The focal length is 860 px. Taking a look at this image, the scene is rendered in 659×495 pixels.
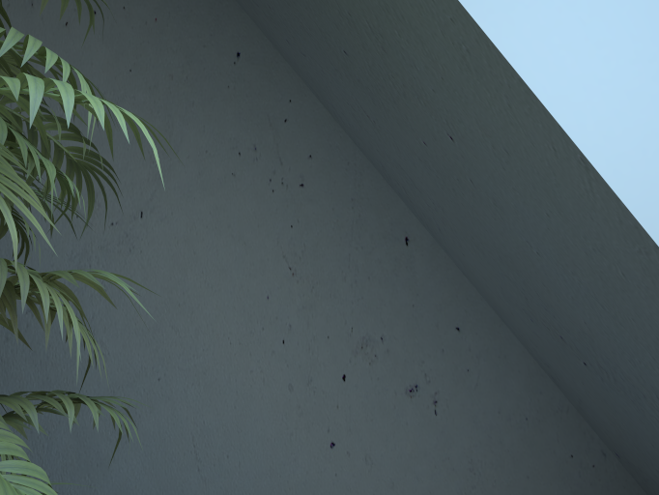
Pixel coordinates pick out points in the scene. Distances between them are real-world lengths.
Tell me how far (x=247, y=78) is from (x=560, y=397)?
1.12 metres

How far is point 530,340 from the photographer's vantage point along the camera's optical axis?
2058 mm

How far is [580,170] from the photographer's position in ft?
3.51

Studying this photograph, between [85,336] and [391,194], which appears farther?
[391,194]

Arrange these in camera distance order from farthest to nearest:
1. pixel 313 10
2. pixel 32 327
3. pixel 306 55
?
pixel 32 327 > pixel 306 55 > pixel 313 10

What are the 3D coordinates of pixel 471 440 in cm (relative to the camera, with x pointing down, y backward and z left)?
(48, -217, -35)

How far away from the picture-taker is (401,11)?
46.6 inches

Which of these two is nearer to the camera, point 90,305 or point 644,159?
point 644,159

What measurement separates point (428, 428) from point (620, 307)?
93 cm

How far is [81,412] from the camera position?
2.05 meters

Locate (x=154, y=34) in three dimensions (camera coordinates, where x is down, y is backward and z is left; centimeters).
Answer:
(-52, -206, 43)

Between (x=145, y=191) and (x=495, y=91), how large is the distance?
1158 millimetres

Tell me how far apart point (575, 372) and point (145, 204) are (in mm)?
1068

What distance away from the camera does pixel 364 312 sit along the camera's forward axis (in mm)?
2133

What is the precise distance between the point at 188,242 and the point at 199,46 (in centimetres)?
48

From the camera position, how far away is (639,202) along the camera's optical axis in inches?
40.8

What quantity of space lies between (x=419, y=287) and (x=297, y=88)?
1.91 feet

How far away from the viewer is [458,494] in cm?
217

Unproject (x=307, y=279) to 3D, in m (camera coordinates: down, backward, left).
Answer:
(0.08, -2.11, 0.05)

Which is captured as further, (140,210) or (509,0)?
(140,210)

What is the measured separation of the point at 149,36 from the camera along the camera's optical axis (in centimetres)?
205

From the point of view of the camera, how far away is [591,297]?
141 centimetres

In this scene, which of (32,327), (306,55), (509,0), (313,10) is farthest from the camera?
(32,327)
